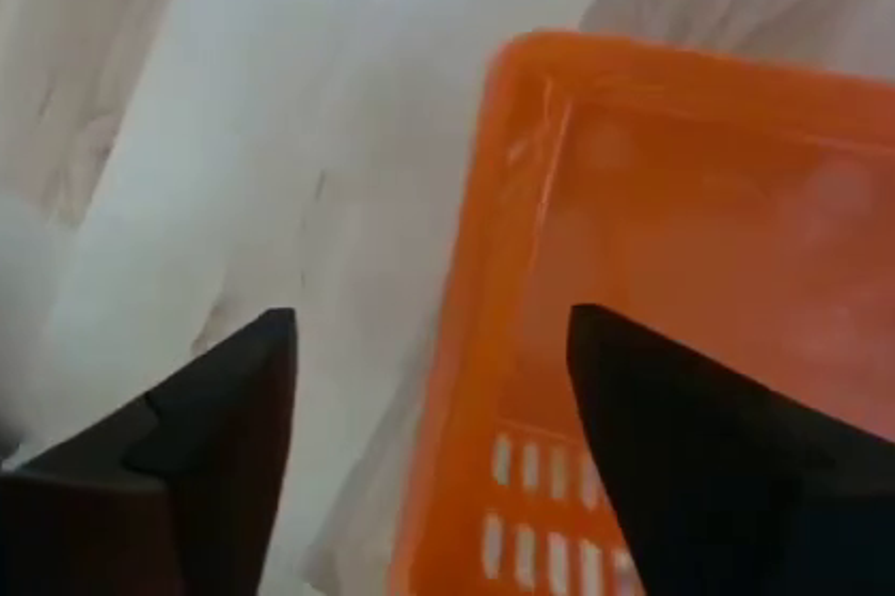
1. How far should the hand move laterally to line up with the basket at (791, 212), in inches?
3.5 inches to the right
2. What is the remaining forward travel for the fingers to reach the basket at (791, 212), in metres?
~0.057 metres
